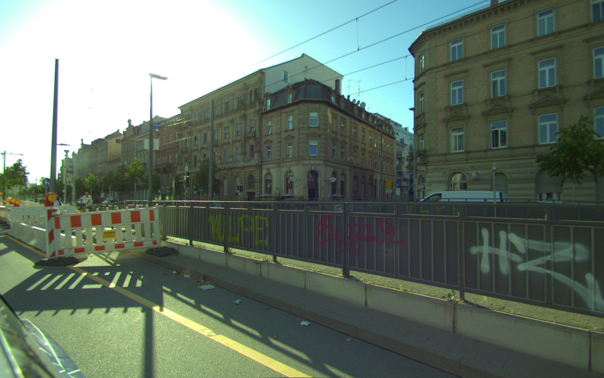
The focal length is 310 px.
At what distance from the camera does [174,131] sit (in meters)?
63.1

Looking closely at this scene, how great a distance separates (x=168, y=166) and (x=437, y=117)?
5439 cm

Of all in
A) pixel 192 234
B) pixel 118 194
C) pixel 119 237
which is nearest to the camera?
pixel 192 234

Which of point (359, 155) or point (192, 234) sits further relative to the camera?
point (359, 155)

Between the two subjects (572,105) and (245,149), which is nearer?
(572,105)

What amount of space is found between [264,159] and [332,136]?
976 centimetres

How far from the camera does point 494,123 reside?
24.3 meters

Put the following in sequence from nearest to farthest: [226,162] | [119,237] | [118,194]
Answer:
1. [119,237]
2. [226,162]
3. [118,194]

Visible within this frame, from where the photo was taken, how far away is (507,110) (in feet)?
76.3

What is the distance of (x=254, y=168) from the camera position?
144 ft

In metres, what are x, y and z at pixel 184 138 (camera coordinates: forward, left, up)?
(60.34, 21.62, 9.16)

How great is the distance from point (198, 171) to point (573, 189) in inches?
1915

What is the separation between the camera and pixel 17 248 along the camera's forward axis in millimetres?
9582

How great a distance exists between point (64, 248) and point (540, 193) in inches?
1071

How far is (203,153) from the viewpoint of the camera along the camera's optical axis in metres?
55.1

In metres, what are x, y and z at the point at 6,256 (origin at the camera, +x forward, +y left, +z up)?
(8.25, 7.65, -1.75)

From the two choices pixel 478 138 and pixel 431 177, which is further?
pixel 431 177

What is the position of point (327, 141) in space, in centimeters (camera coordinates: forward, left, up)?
(3928, -384, 562)

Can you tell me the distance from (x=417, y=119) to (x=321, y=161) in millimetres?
12413

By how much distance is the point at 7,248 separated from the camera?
968cm

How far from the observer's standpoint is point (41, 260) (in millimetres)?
7644

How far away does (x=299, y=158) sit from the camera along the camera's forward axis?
3814cm

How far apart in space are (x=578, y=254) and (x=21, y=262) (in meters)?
10.2
